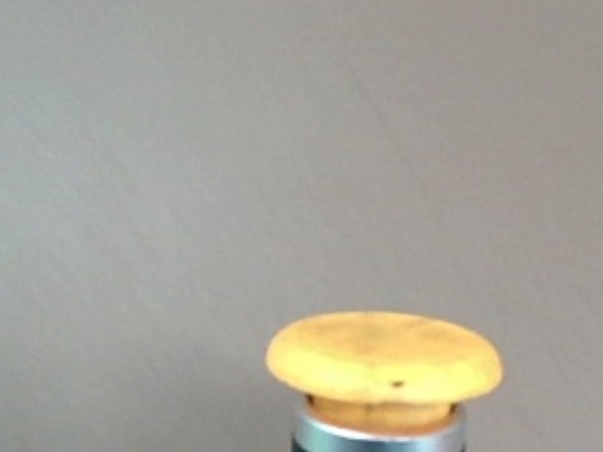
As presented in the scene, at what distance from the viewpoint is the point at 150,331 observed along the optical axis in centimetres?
26.7

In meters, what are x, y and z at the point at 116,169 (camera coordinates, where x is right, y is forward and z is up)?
(-0.060, 0.288, 0.017)

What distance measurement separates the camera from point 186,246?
0.899 ft

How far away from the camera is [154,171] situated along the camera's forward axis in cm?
28.5

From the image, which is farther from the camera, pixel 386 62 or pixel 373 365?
pixel 386 62

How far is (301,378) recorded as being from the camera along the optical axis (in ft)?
0.408

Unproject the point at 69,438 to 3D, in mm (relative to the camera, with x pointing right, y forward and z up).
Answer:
(-71, 261, -66)

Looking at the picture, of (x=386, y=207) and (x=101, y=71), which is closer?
(x=386, y=207)

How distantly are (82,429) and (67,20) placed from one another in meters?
0.143

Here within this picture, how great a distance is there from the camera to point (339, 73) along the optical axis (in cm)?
28.3

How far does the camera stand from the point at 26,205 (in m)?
0.290

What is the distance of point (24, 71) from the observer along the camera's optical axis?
308 millimetres

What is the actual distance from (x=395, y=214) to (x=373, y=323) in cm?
12.4

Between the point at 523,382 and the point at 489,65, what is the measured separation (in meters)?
0.105

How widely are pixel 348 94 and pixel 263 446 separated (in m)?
0.117

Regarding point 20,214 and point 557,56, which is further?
point 20,214

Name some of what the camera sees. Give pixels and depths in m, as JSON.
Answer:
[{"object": "cap", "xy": [382, 357], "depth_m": 0.125}]

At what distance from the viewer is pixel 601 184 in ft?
0.828
